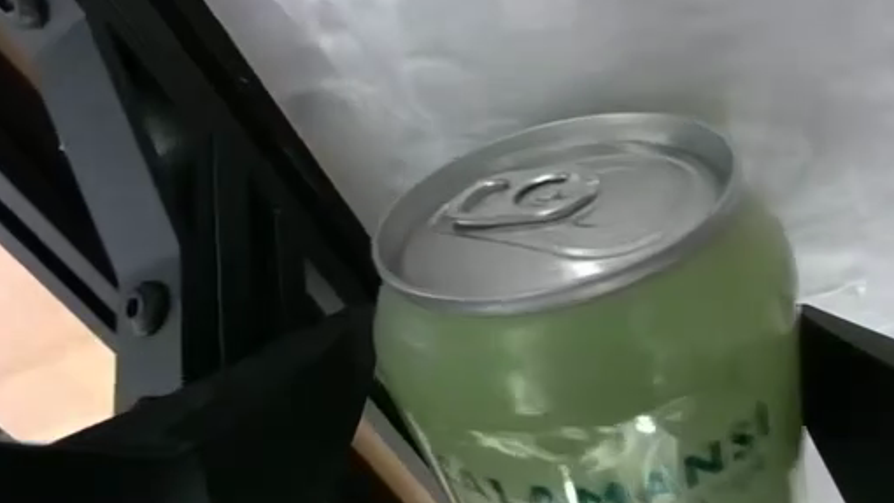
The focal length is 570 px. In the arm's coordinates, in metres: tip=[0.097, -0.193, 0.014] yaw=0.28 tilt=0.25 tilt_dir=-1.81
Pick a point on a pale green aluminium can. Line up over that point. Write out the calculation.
Pale green aluminium can: pixel (588, 328)
Where the gripper would land: (572, 326)
Offset right in the picture: about 0.003 m
Offset up in the picture: about 0.023 m
Picture right, in the arm's axes = (cos(yaw), sin(yaw)) = (cos(0.28), sin(0.28)) = (0.961, 0.276)
Picture up, in the arm's axes = (-sin(yaw), cos(yaw)) = (-0.276, 0.961)
Move = offset right * picture right + offset up * picture up = 0.003 * (0.961, 0.276) + 0.023 * (-0.276, 0.961) = (-0.003, 0.023) m
New position = tip + move = (0.097, -0.193) + (-0.003, 0.023) = (0.094, -0.170) m
Distance to move = sqrt((-0.003)^2 + 0.023^2) = 0.023 m
Lined up before moving (within 0.02 m)? 0.023 >= 0.02, so no
